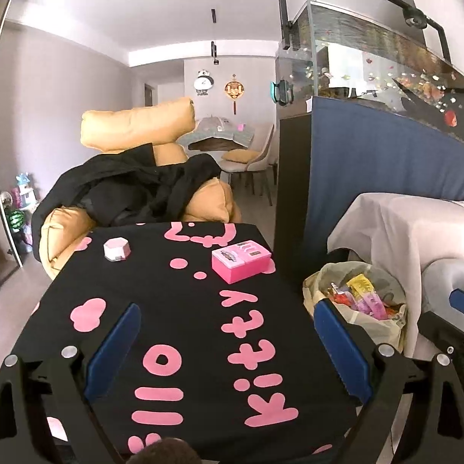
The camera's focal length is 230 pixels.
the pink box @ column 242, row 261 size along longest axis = 12.8 cm
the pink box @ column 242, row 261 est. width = 7.7 cm
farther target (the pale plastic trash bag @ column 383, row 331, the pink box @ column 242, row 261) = the pink box
